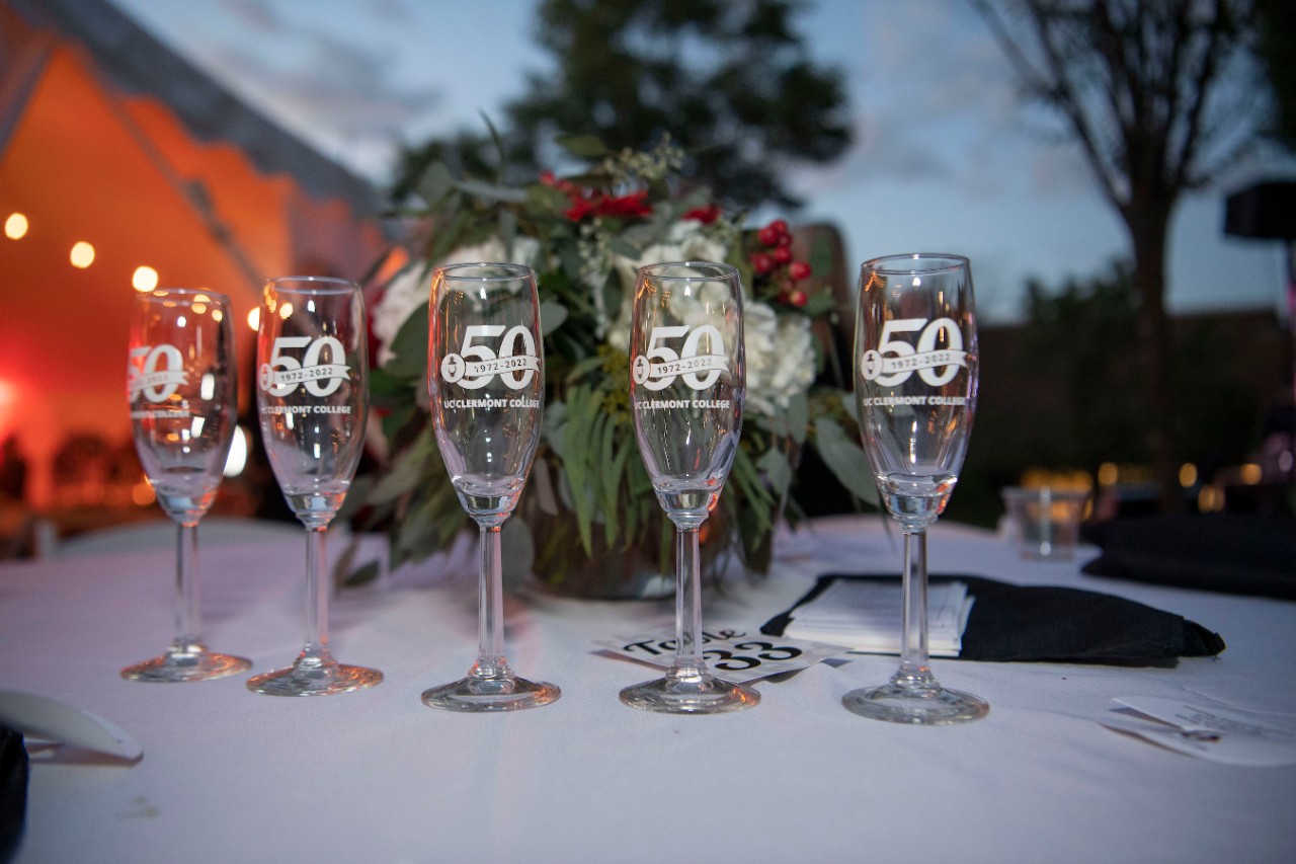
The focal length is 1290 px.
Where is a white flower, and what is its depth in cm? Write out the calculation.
Location: (419, 287)
Endpoints: (373, 320), (533, 238)
Apparent span = sqrt((533 - 373)**2 + (320 - 238)**2) = 180 px
Physical span ~ 11.3 cm
Depth = focal length * physical span / apparent span = 1290 * 11.3 / 180 = 81.0 cm
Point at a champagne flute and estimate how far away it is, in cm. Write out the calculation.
Location: (916, 445)
Endpoints: (912, 721), (916, 254)
Apparent span = sqrt((916 - 912)**2 + (721 - 254)**2) = 467 px
Physical span ~ 20.8 cm
Depth = focal length * physical span / apparent span = 1290 * 20.8 / 467 = 57.5 cm
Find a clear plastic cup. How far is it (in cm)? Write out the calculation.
Location: (1045, 519)
Endpoints: (1003, 501), (1078, 534)
Apparent span = sqrt((1078 - 1003)**2 + (534 - 501)**2) = 82 px
Physical span ~ 6.4 cm
Depth = focal length * physical span / apparent span = 1290 * 6.4 / 82 = 100.7 cm
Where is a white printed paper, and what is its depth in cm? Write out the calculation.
Location: (730, 651)
Endpoints: (595, 643), (843, 651)
Apparent span = sqrt((843 - 595)**2 + (651 - 643)**2) = 248 px
Physical span ~ 12.6 cm
Depth = focal length * physical span / apparent span = 1290 * 12.6 / 248 = 65.5 cm
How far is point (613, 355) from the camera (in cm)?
75.2
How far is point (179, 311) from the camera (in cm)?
68.6
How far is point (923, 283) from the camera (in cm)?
57.1
